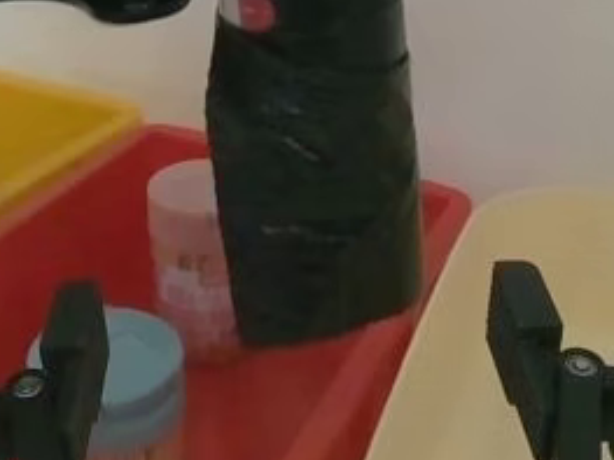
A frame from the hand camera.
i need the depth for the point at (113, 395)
28.0 centimeters
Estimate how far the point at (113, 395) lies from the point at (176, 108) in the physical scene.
28.3 centimeters
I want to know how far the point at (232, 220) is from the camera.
22.2 centimeters
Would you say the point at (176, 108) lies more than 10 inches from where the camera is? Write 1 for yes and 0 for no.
1
